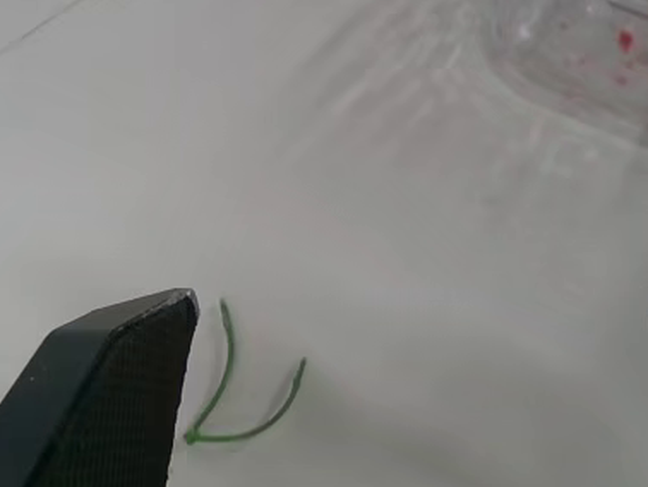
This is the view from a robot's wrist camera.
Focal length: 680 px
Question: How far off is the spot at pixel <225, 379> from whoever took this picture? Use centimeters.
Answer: Approximately 20.6 centimeters

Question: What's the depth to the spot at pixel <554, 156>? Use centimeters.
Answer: Approximately 27.2 centimeters

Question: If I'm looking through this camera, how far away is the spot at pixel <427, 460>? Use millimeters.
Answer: Approximately 190 millimeters

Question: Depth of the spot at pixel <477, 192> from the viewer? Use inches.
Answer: Approximately 10.2 inches

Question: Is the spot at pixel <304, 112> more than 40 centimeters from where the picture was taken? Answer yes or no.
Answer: No

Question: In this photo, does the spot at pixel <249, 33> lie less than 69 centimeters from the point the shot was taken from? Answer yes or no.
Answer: Yes

